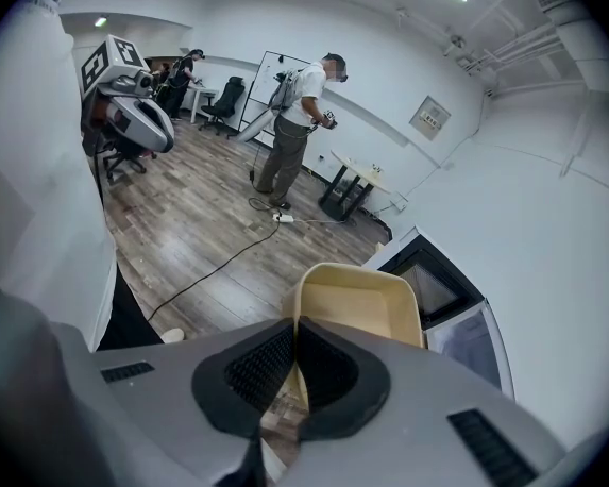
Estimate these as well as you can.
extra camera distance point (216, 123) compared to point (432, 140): 0.7 m
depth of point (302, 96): 1.0 m
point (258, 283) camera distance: 1.1 m
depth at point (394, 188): 2.5 m
